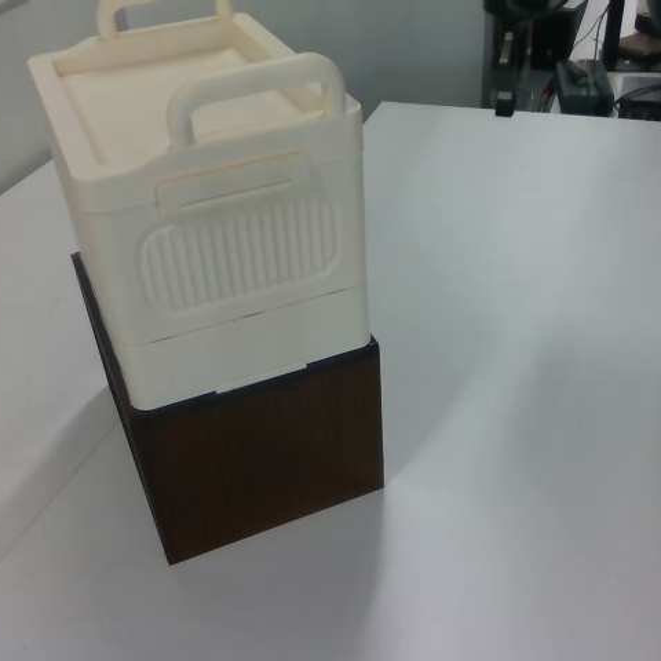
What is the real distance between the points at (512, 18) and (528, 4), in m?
0.021
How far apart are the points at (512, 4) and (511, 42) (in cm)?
4.1
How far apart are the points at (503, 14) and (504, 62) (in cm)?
5.2
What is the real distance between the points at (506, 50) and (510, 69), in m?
0.022
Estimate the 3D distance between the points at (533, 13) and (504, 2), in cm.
3.5
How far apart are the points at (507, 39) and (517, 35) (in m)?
0.012
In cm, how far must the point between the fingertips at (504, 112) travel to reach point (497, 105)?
1.6
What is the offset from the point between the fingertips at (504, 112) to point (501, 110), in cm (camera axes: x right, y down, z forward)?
-0.6, 0.2, -1.5
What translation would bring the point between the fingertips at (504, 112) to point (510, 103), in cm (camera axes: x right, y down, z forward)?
0.3, -0.5, -1.9
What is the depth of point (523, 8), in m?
0.929
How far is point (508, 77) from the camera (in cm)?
97.0
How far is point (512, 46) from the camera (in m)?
0.953
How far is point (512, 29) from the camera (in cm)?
94.4
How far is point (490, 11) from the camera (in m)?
0.949
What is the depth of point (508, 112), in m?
1.031
